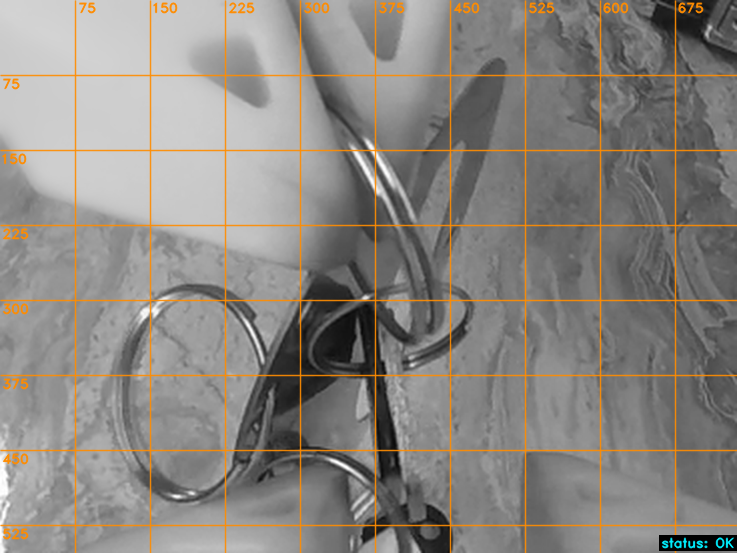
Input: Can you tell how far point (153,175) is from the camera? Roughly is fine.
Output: Around 6 cm.
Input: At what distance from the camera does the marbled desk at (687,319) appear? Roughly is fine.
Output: Around 28 cm.
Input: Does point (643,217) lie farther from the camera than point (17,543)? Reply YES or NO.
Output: YES.
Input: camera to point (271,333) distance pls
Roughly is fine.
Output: Around 27 cm.
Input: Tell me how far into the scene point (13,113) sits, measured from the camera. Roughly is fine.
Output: Around 6 cm.
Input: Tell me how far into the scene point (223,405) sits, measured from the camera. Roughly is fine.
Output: Around 26 cm.
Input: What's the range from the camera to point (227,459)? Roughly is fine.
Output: Around 25 cm.
